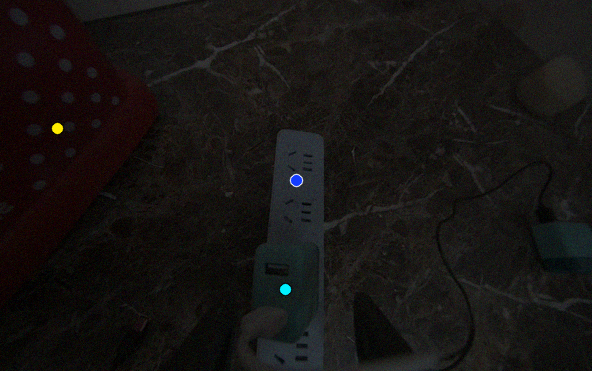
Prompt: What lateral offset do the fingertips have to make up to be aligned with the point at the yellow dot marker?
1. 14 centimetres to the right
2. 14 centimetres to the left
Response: 2

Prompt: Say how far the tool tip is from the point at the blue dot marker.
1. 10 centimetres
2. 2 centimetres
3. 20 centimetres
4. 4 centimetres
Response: 1

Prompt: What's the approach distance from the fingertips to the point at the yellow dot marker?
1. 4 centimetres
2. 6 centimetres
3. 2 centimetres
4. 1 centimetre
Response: 2

